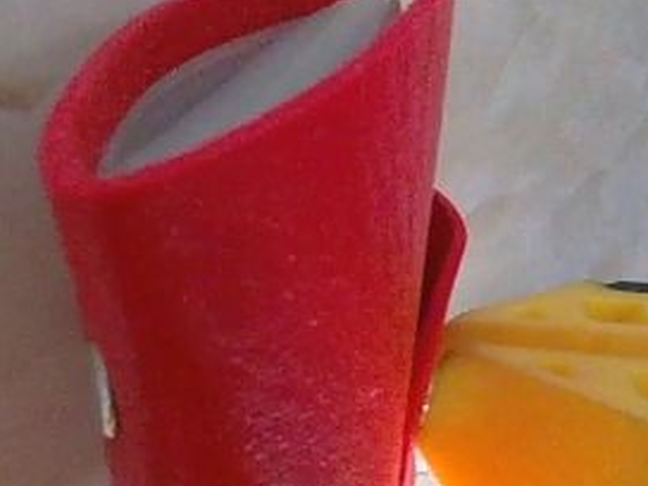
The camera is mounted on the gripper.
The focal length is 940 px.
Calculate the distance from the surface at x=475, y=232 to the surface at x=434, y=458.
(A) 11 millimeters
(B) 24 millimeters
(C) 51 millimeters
C
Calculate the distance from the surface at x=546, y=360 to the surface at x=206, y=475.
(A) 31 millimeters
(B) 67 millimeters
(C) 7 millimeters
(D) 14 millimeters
B
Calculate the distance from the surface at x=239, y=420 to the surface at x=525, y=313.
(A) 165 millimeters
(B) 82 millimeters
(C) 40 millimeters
B
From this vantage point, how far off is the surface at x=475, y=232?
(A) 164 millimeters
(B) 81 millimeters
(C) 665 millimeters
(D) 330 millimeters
A
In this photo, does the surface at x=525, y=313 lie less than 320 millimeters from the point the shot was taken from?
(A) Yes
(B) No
A
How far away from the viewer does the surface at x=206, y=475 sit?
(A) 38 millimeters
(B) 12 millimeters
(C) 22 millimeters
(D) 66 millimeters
D
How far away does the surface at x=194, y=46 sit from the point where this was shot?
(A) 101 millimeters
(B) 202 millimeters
A
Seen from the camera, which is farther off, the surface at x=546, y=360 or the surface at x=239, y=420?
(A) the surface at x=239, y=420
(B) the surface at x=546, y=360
B
